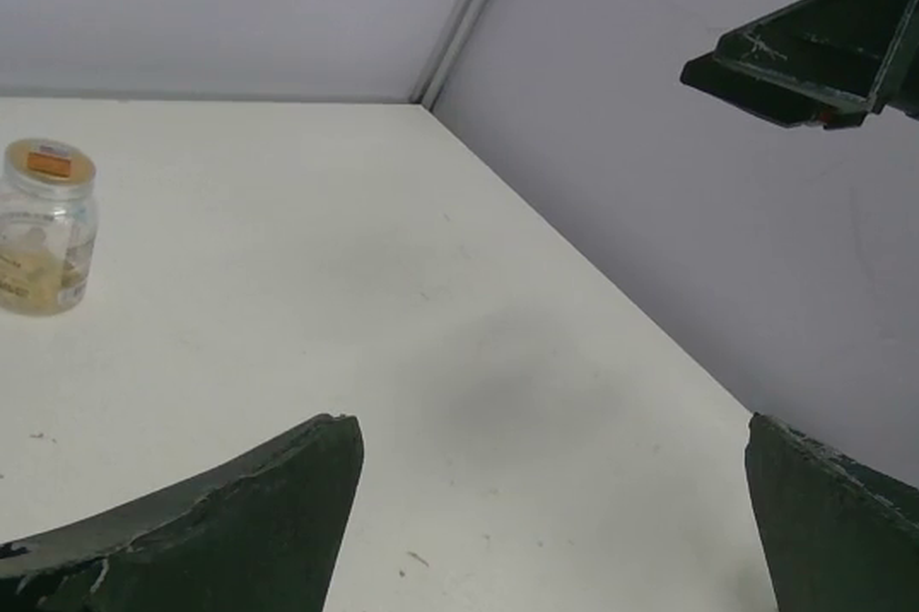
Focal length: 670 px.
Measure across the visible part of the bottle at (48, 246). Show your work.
Real size ~ 10.1 cm
Edges: (48, 141), (48, 313)
Apparent size = 313 - 141 = 172 px
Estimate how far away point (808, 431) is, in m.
0.821
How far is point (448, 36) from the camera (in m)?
0.887
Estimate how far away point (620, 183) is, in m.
0.846
